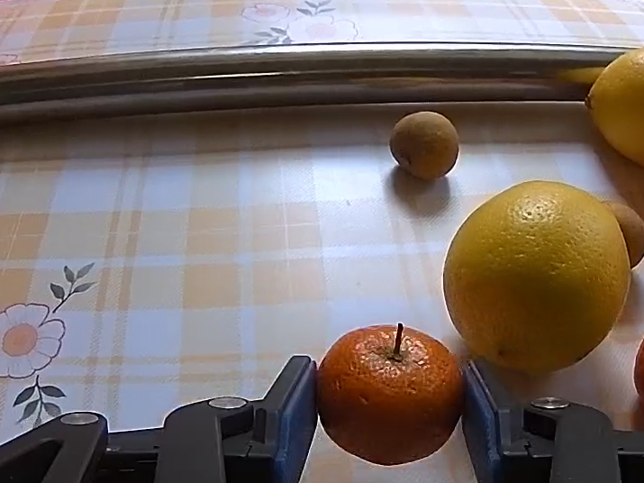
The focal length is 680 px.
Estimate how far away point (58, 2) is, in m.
0.38
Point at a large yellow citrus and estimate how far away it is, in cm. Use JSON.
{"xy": [534, 286], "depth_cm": 17.8}
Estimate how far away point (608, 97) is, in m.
0.28
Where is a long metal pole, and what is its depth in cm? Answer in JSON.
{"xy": [219, 92], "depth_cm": 28.2}
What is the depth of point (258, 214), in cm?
25.0
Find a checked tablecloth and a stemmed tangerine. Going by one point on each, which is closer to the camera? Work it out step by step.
Checked tablecloth: pixel (39, 236), depth ≈ 23.1 cm
Stemmed tangerine: pixel (390, 371), depth ≈ 14.0 cm
Comparison: 14.0 < 23.1
Closer: stemmed tangerine
